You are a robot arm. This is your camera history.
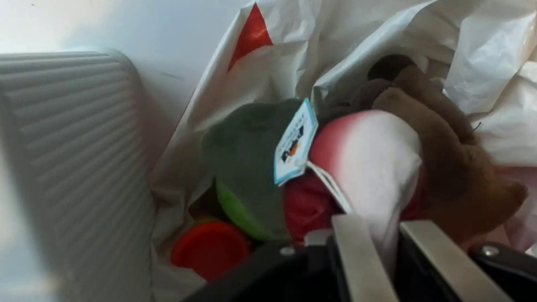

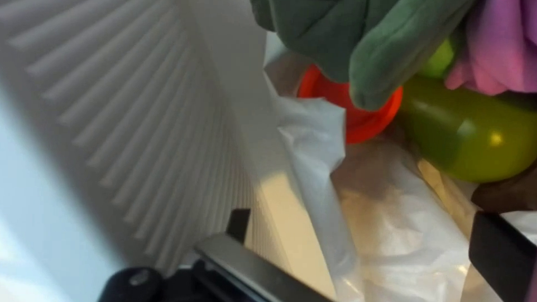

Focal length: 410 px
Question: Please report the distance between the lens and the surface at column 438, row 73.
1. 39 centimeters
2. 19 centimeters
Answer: 2. 19 centimeters

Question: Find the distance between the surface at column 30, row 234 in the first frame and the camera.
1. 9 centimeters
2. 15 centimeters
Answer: 2. 15 centimeters

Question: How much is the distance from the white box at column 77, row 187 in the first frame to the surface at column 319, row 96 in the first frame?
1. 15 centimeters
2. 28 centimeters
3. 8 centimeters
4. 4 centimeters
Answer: 1. 15 centimeters

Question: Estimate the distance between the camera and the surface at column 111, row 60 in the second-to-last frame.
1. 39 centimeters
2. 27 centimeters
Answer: 2. 27 centimeters

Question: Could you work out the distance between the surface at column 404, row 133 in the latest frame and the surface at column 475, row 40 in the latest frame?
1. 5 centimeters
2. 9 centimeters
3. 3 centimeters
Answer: 2. 9 centimeters

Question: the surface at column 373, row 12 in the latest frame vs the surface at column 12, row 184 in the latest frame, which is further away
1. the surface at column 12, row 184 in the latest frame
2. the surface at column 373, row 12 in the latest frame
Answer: 2. the surface at column 373, row 12 in the latest frame

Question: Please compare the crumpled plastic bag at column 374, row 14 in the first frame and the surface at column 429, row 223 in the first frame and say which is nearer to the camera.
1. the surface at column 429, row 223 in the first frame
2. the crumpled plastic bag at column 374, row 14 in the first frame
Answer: 1. the surface at column 429, row 223 in the first frame

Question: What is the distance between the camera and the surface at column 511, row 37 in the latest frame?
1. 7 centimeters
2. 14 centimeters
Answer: 2. 14 centimeters

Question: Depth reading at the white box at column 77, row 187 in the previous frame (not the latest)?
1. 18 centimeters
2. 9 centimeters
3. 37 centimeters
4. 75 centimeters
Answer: 1. 18 centimeters

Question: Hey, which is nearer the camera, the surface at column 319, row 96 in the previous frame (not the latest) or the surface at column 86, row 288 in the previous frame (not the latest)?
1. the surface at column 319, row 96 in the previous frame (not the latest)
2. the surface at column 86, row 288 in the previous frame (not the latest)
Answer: 2. the surface at column 86, row 288 in the previous frame (not the latest)

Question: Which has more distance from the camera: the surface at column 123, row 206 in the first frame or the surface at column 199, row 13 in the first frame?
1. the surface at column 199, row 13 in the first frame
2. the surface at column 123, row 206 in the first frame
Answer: 1. the surface at column 199, row 13 in the first frame

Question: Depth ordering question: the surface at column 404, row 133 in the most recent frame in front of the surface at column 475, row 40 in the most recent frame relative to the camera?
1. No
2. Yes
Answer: 1. No

